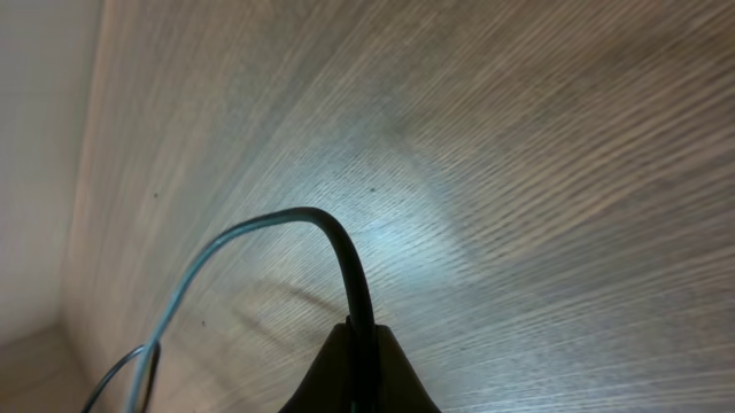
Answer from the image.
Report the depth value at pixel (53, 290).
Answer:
Roughly 0.781 m.
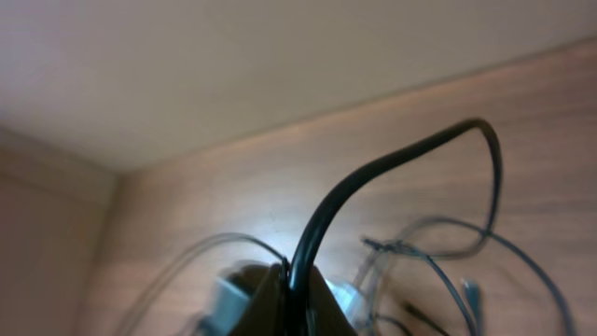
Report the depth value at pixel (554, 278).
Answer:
Roughly 0.343 m.
